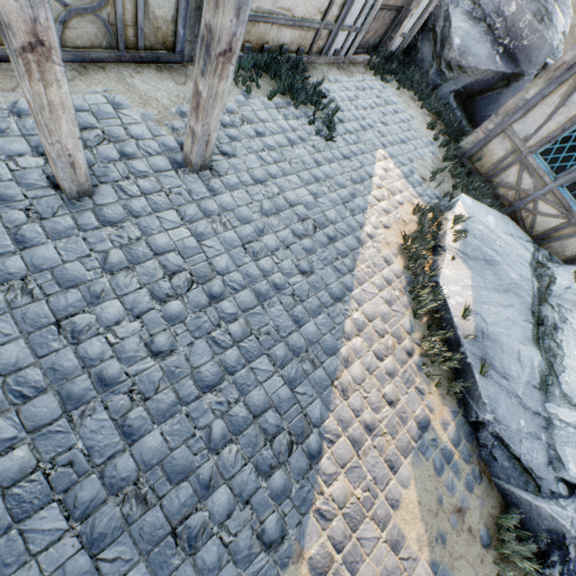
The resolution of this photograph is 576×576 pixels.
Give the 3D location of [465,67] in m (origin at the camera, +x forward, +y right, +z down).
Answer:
(7.12, 4.40, -5.46)

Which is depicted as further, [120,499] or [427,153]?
[427,153]

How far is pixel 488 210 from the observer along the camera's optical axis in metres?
6.19

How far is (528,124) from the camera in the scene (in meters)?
5.86

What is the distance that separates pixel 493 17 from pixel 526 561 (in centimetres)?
1040

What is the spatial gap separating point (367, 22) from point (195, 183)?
5.26 meters

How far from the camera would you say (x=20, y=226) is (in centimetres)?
268

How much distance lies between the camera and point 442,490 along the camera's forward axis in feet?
11.5

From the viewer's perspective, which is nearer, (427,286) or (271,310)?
(271,310)

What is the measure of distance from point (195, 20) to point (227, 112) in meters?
1.14

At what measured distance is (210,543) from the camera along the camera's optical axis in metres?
2.41

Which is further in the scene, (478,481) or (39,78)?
(478,481)

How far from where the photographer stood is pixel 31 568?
1.96 meters

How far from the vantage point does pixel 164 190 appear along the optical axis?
3.43m

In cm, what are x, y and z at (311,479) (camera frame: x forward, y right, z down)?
(293, 24, 194)

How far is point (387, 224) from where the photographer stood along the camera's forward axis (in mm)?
4977

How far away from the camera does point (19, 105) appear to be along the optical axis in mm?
3086

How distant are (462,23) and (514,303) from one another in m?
6.92

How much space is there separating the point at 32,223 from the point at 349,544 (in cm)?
437

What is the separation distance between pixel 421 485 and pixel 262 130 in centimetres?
532

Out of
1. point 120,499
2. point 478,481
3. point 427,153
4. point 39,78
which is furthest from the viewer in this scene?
point 427,153

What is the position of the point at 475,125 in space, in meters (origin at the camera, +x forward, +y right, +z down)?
(7.91, 5.15, -4.46)

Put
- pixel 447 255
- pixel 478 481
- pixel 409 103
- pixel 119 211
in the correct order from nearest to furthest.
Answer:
1. pixel 119 211
2. pixel 478 481
3. pixel 447 255
4. pixel 409 103
